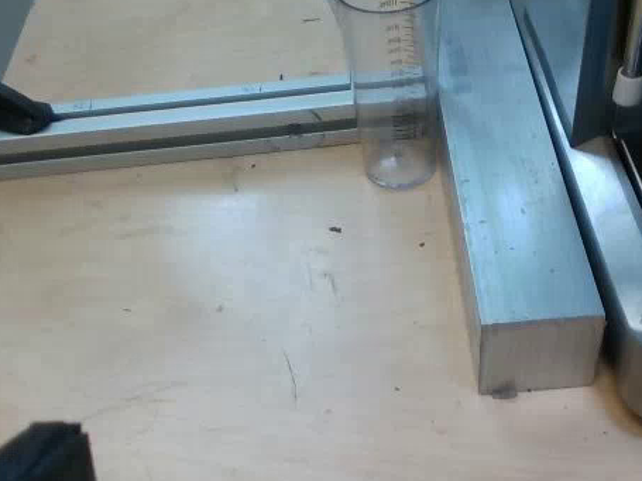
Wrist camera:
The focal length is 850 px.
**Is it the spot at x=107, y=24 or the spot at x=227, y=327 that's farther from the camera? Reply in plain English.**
That would be the spot at x=107, y=24.

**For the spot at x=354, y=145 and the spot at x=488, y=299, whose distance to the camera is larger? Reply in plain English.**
The spot at x=354, y=145 is more distant.

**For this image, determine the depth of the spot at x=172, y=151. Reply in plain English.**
The depth is 517 millimeters.

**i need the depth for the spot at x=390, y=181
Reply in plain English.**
It's 481 millimeters away.

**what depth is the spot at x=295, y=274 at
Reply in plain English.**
Around 448 millimeters.

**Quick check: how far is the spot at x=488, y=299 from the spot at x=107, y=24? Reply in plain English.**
Approximately 407 millimeters.

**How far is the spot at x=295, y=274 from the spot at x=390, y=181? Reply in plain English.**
My estimate is 80 millimeters.

